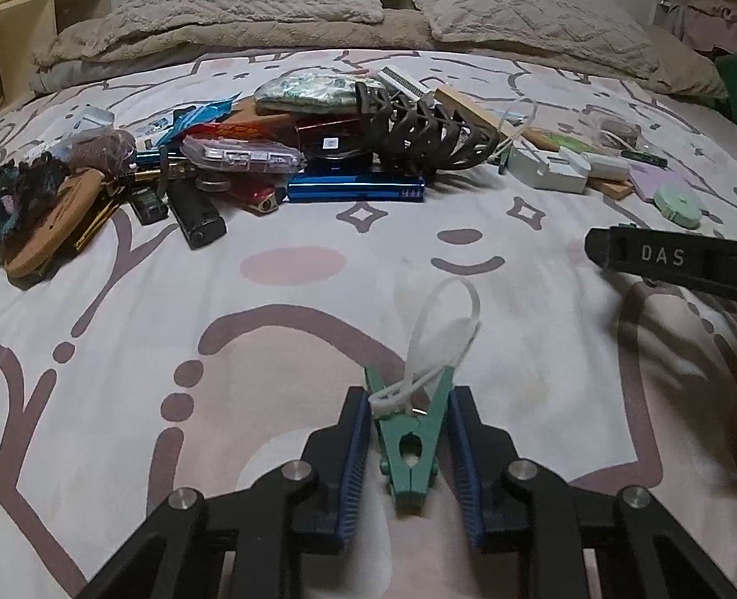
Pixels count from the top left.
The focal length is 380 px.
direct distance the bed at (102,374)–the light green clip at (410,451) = 12.7 centimeters
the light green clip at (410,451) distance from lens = 10.9 centimeters
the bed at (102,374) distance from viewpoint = 12.8 centimeters
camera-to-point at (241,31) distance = 58.8 centimeters
